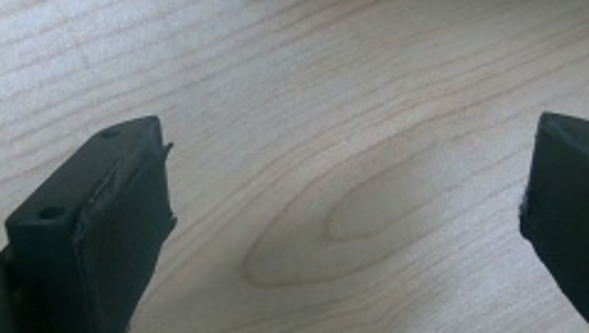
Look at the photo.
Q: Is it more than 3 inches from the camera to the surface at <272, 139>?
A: yes
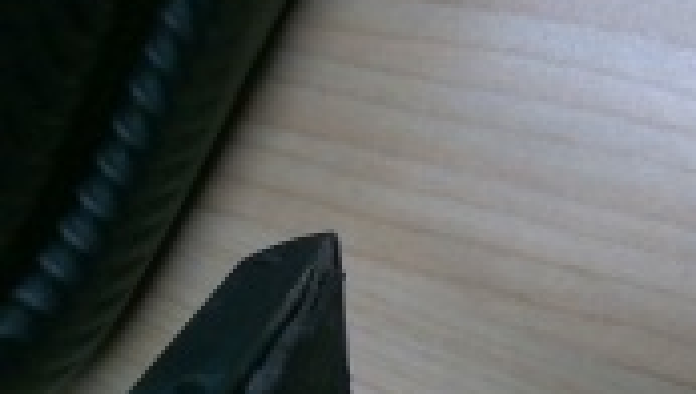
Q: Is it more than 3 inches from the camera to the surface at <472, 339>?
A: yes
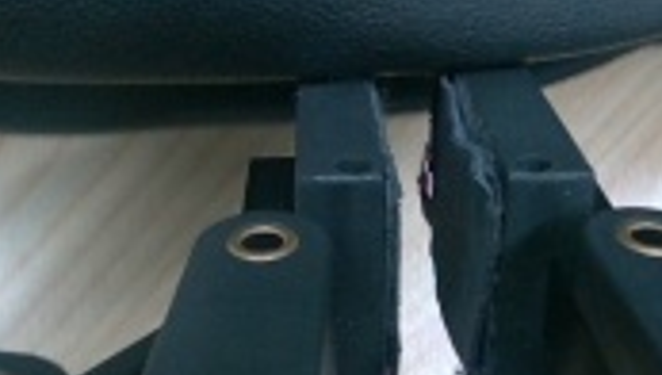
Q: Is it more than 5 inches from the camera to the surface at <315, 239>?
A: no
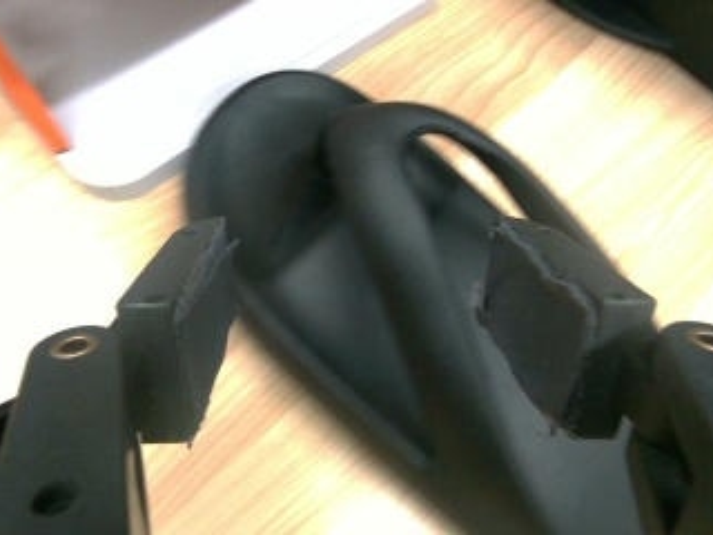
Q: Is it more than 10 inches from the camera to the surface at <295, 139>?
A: no
